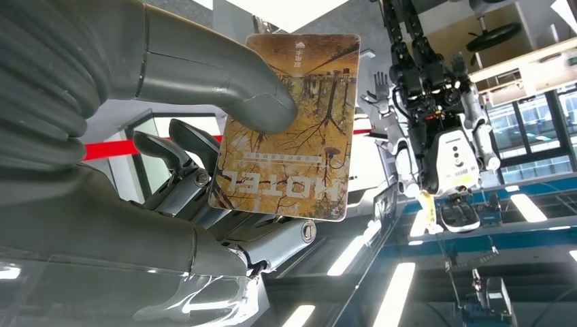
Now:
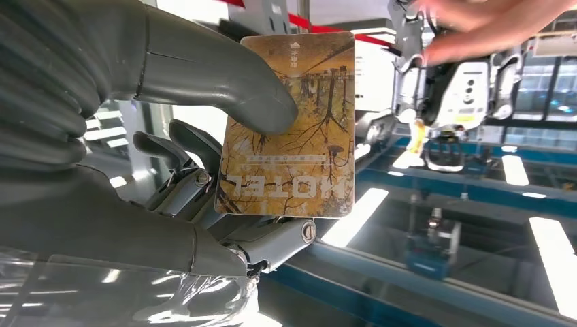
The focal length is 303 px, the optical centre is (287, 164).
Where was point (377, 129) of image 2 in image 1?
[381, 204]
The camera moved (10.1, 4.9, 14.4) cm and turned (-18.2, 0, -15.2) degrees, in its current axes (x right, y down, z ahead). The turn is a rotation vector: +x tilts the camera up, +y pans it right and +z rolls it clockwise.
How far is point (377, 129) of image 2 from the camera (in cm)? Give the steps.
Same point in image 1: (381, 204)
Lens distortion: small
With the camera's turn undone = (381, 204) rotated by (18.2, 0, 15.2) degrees = (380, 131)
Shift in x = 380 - 377 = 3 px, too small to triangulate
Depth by eye ~ 551.4 cm
